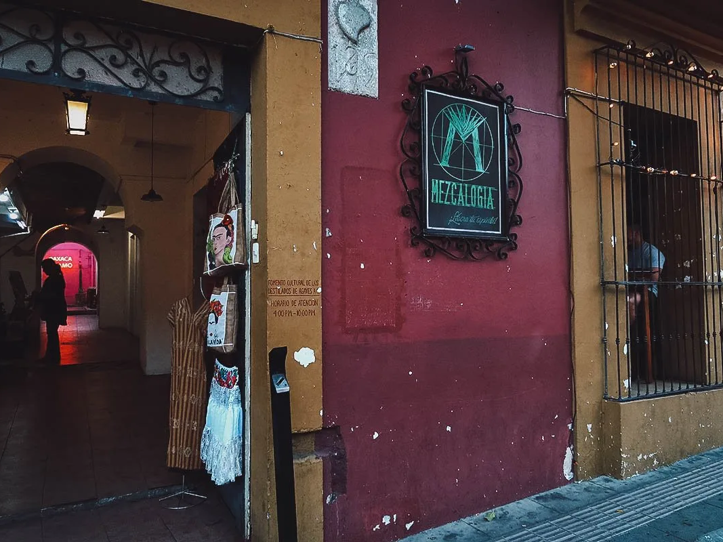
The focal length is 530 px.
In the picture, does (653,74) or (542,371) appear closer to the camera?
(542,371)

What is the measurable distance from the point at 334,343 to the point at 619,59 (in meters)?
3.80

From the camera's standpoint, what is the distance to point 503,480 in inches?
155

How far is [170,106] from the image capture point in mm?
6231

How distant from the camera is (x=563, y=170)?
4.45 metres

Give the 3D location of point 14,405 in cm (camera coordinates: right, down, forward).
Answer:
(-432, 168, 670)

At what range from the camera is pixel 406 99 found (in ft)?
12.1

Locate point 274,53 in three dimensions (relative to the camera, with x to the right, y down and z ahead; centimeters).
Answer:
(-52, -129, 316)

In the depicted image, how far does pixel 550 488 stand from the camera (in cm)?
417

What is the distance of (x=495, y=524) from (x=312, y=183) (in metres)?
2.61

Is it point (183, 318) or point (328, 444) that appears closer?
point (328, 444)

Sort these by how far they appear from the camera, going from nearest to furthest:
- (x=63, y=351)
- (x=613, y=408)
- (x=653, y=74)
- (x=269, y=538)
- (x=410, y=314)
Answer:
(x=269, y=538) < (x=410, y=314) < (x=613, y=408) < (x=653, y=74) < (x=63, y=351)

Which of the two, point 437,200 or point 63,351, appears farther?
point 63,351

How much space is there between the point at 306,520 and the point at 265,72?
264 centimetres

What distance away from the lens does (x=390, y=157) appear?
141 inches

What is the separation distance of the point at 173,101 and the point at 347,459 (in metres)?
2.41

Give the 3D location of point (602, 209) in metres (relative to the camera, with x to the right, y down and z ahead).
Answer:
(2.11, -0.54, 4.61)

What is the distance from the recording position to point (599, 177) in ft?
15.2

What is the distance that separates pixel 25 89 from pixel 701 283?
7652mm

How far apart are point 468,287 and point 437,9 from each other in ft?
6.65

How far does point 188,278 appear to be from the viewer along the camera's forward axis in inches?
277

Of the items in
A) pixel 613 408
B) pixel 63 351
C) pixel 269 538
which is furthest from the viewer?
pixel 63 351

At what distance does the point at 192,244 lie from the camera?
613 centimetres
